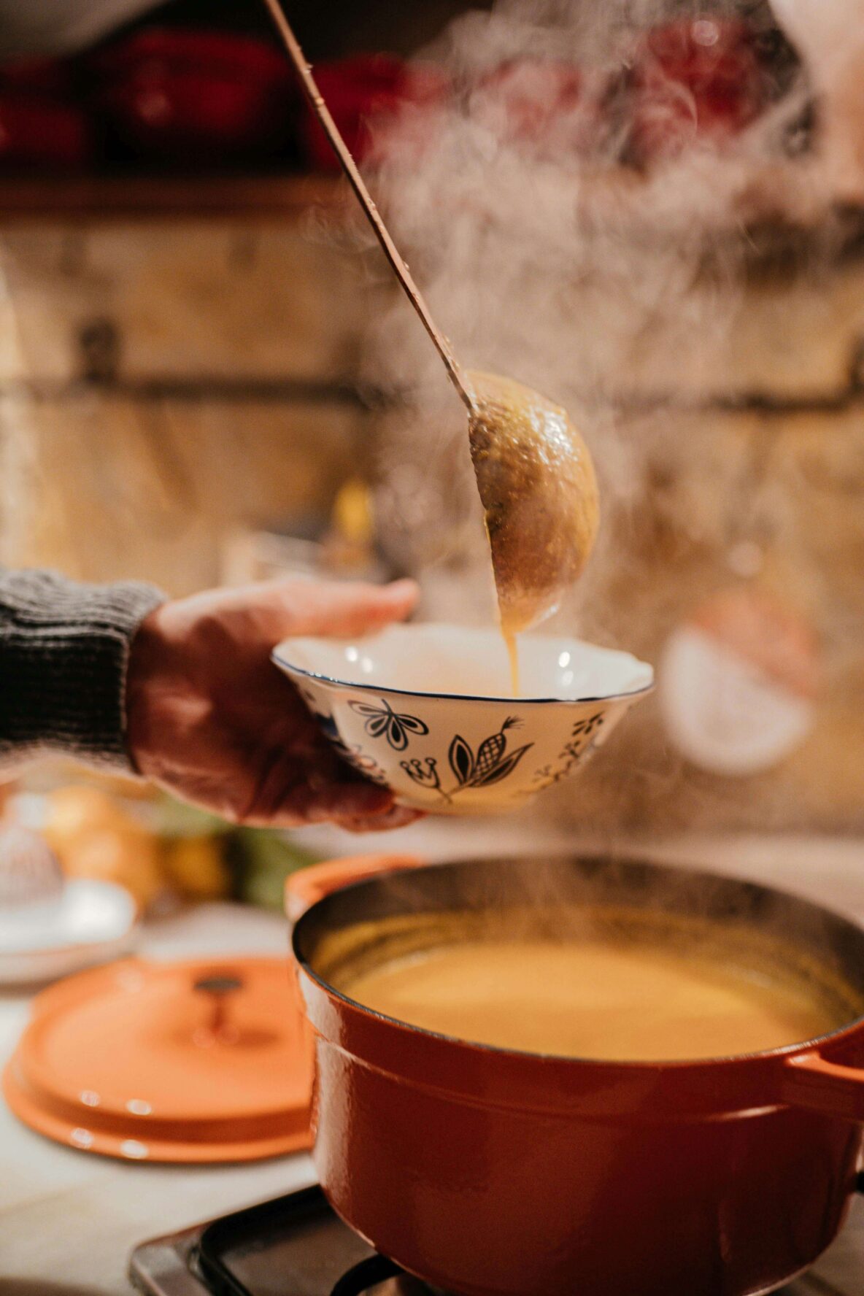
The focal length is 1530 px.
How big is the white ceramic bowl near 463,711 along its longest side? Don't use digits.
Fourteen centimetres

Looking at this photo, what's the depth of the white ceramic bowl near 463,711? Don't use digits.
Fifty-eight centimetres

